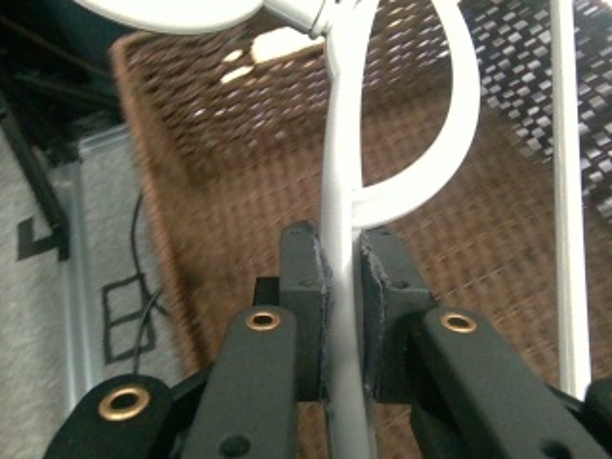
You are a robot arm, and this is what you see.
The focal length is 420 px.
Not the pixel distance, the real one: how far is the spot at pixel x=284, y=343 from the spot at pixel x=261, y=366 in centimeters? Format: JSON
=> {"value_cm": 0.6}
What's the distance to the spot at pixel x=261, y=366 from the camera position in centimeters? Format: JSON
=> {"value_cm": 6.1}
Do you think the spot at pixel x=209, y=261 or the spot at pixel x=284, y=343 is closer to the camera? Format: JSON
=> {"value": "spot at pixel x=284, y=343"}
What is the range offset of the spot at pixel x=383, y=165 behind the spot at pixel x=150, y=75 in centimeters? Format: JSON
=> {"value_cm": 5.1}
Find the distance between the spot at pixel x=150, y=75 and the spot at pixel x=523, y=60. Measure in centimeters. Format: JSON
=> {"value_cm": 25.7}
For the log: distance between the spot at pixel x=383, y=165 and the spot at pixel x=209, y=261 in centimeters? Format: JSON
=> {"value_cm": 15.0}
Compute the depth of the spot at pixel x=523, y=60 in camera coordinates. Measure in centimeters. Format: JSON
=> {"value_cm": 29.2}
